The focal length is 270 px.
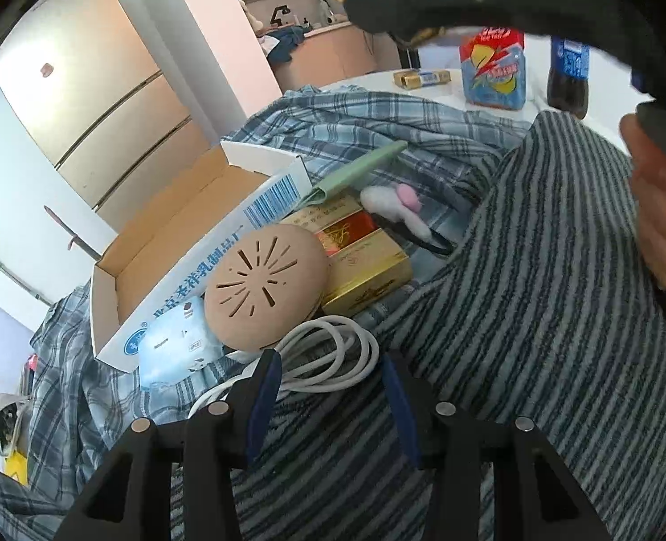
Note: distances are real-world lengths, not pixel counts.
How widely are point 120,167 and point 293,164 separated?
3.129 ft

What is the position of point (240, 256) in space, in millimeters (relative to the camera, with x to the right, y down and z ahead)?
(-58, -9, 166)

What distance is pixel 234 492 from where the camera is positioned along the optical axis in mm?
93

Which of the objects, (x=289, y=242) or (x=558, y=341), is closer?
(x=558, y=341)

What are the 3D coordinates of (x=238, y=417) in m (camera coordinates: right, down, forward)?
(-0.028, 0.043, 0.068)

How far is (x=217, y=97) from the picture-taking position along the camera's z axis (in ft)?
3.62

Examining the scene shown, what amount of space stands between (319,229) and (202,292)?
0.366 ft

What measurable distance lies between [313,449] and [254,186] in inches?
10.35

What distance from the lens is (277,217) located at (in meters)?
0.23

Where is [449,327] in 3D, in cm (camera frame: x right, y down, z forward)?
(5.4, 2.6, 11.6)

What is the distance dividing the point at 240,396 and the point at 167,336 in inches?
4.51

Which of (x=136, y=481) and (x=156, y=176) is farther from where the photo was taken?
(x=156, y=176)

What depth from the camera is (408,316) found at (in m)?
0.13

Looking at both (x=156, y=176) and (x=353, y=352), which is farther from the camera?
(x=156, y=176)

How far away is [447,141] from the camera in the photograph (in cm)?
21.0

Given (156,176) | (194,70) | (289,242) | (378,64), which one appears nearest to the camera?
(289,242)

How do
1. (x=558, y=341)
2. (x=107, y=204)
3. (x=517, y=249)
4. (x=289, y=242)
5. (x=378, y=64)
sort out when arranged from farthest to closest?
(x=378, y=64) → (x=107, y=204) → (x=289, y=242) → (x=517, y=249) → (x=558, y=341)

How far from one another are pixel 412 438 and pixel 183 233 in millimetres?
303

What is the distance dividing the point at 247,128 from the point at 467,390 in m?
0.42

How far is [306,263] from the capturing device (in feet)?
0.47

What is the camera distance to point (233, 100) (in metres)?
1.06

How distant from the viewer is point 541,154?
0.13 meters

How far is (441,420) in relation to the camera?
65 mm
